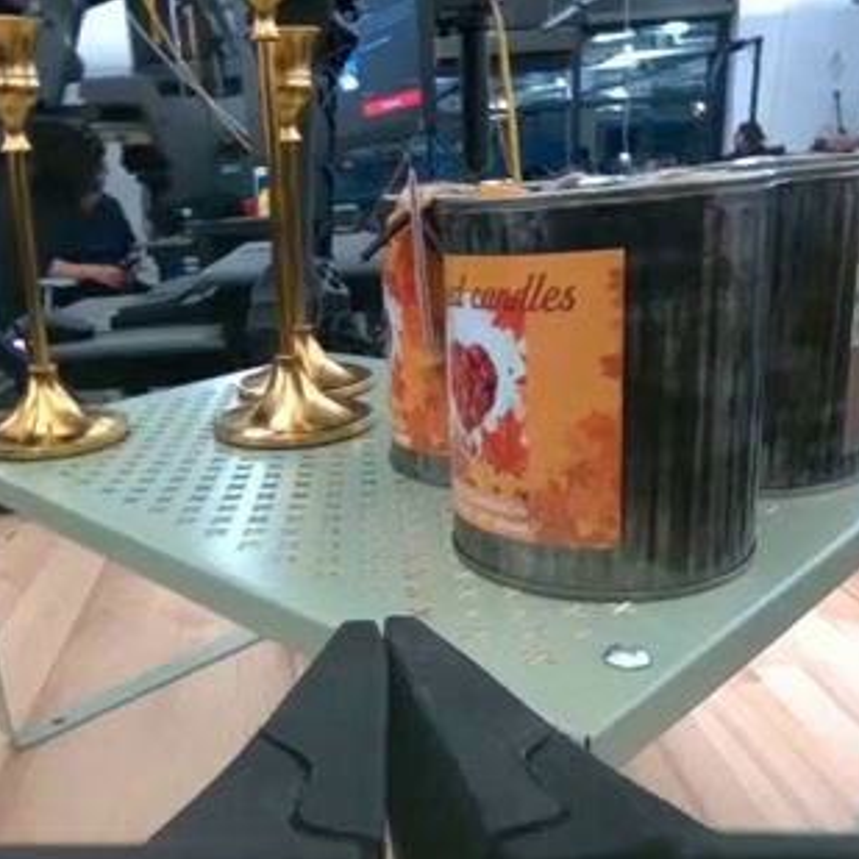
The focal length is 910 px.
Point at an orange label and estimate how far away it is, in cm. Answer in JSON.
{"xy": [535, 304], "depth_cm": 17.1}
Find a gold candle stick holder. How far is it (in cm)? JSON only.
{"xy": [54, 429], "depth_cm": 36.6}
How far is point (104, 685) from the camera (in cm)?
49.1
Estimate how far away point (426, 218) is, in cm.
25.4
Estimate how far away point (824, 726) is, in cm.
40.5
